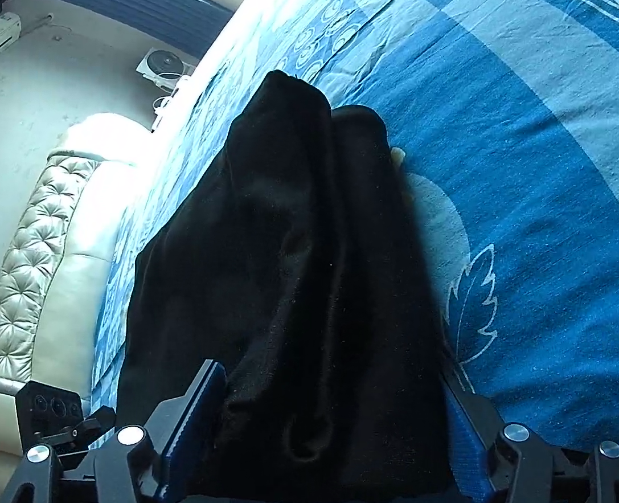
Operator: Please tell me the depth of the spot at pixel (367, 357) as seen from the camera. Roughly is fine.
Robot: roughly 11 cm
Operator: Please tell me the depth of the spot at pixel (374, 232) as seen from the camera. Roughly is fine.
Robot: roughly 12 cm
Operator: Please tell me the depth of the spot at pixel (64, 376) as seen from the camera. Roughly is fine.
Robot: roughly 101 cm
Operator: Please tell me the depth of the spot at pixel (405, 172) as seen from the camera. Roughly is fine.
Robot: roughly 15 cm
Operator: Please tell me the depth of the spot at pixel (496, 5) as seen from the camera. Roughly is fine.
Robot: roughly 13 cm
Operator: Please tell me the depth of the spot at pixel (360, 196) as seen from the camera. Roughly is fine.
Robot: roughly 13 cm
